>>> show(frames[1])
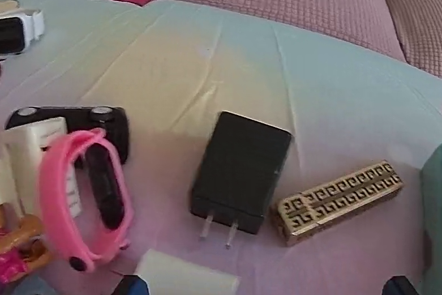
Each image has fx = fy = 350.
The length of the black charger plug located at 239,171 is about 0.056 meters.
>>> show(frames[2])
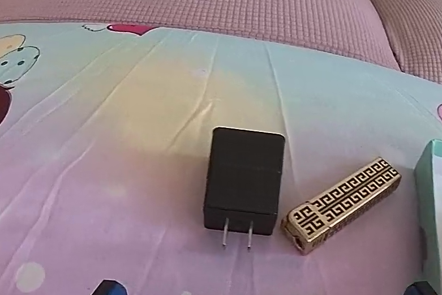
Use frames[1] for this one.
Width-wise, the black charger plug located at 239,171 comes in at 0.038 meters.
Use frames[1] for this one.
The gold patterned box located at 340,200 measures 0.022 meters across.
